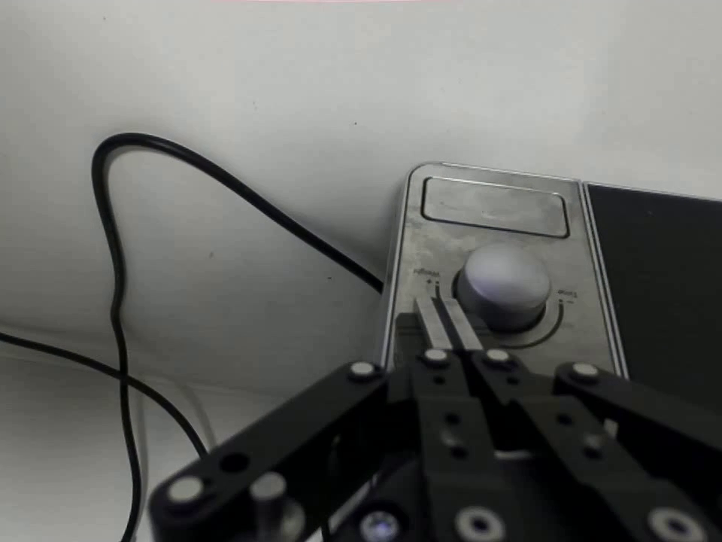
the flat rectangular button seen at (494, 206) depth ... 0.22 m
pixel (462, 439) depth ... 0.09 m
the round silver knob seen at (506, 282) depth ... 0.18 m
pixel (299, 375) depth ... 0.45 m
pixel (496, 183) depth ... 0.23 m
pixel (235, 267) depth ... 0.34 m
